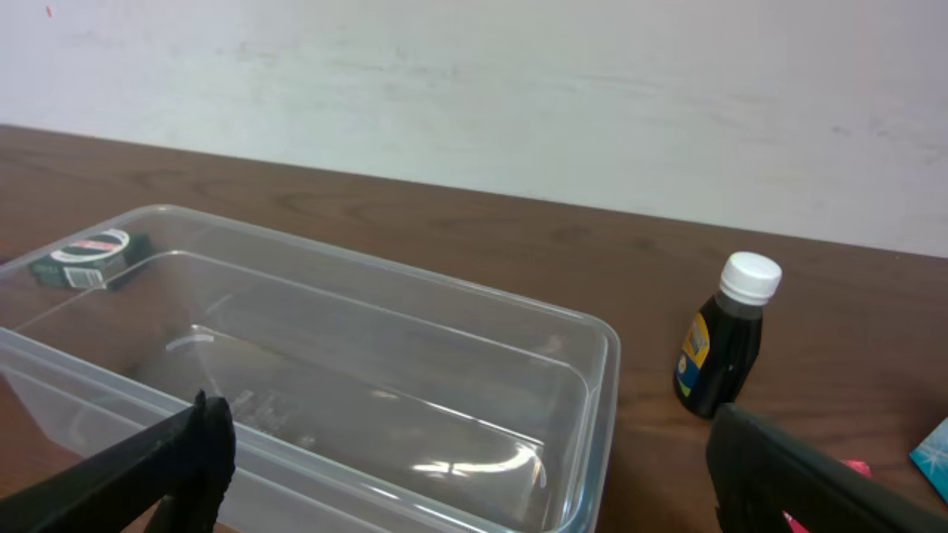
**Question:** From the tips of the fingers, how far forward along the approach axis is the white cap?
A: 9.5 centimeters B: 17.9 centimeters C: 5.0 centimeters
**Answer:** B

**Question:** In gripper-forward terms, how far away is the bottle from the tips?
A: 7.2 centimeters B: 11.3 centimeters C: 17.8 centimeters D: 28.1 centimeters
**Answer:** C

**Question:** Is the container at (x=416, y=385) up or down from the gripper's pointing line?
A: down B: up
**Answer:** A

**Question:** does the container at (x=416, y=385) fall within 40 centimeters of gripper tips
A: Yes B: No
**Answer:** A

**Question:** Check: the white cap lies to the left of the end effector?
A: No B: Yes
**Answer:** A

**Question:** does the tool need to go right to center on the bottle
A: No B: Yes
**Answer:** B

